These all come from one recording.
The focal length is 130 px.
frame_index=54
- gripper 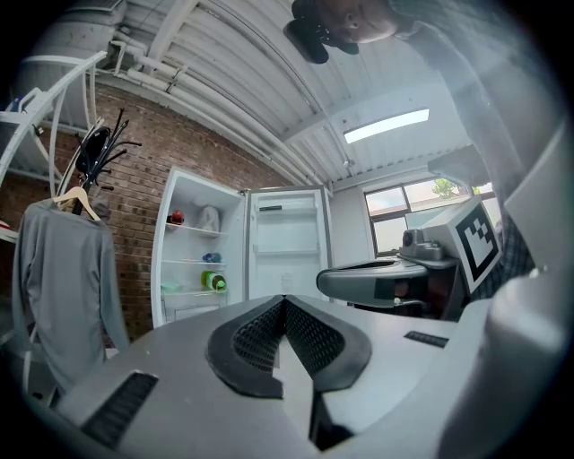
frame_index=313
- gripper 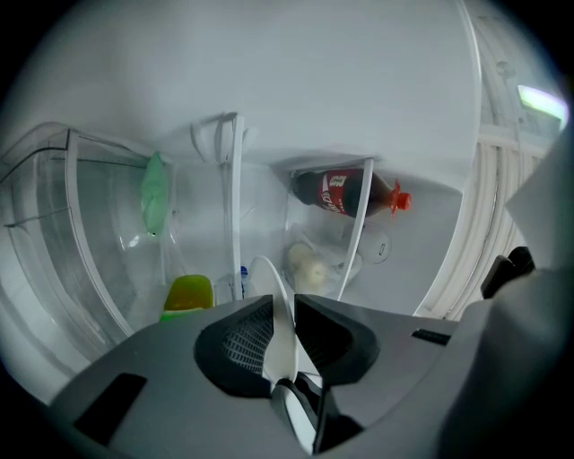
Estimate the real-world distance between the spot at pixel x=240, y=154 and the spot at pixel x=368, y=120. About 4.5 inches
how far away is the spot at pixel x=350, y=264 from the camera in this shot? About 9.2 inches
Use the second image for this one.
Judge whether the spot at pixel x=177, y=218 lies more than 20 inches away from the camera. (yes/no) No
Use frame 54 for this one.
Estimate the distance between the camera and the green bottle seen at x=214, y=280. About 28.8 inches
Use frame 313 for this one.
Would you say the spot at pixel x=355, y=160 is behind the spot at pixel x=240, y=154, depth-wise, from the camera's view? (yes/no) Yes
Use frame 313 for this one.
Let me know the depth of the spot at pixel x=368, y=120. About 3.4 inches
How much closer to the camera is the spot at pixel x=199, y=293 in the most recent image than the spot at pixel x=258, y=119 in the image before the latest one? 50.9 inches
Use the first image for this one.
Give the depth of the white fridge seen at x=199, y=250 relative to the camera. About 37.4 inches
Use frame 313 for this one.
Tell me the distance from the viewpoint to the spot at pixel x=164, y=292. About 9.5 inches
